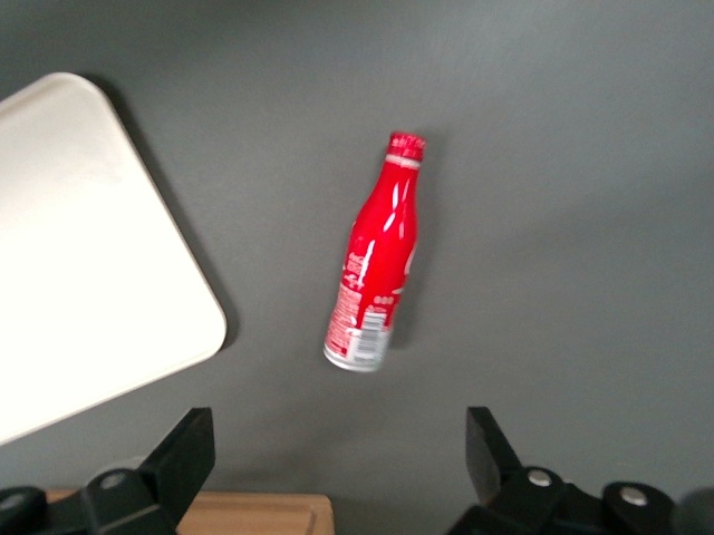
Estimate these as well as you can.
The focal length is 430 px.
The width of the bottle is 2 inches.
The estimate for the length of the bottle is 7 inches.
